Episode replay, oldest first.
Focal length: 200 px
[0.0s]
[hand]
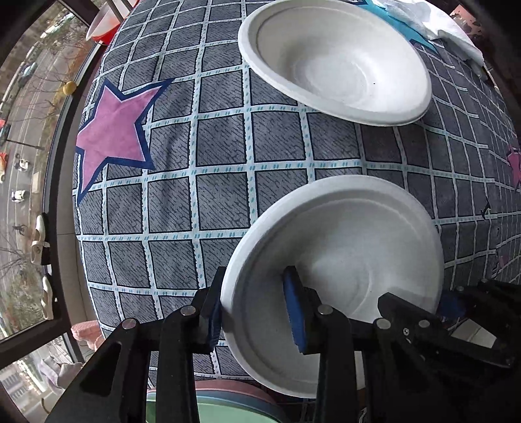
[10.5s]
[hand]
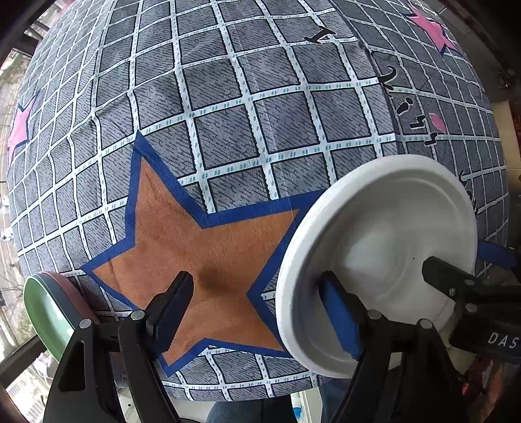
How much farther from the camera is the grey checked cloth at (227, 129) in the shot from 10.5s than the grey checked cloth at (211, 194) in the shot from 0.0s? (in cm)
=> 18.4 centimetres
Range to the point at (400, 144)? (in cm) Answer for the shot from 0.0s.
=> roughly 11.9 centimetres
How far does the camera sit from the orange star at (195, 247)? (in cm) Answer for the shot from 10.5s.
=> roughly 34.9 centimetres
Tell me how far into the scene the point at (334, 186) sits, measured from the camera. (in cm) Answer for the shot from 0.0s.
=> roughly 8.9 centimetres
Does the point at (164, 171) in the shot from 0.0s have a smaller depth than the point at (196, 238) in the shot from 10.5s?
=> yes
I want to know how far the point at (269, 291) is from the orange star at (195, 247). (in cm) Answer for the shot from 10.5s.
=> roughly 16.0 centimetres
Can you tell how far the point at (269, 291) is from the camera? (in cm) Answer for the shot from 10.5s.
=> roughly 36.0 centimetres
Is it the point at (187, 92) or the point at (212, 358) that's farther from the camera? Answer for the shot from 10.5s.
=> the point at (212, 358)
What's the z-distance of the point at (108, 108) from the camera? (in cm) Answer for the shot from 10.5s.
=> roughly 30.7 centimetres
